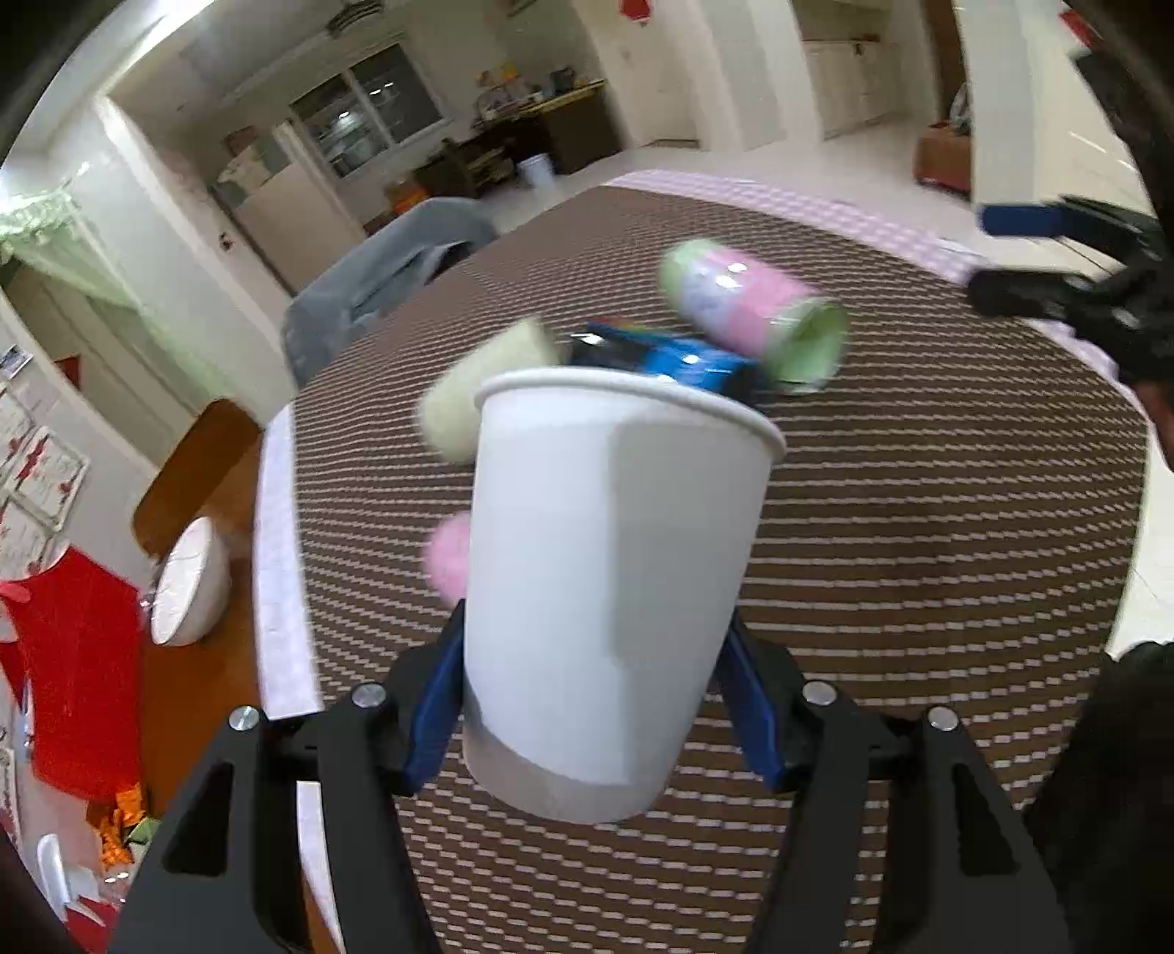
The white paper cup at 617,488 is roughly 2.1 inches across.
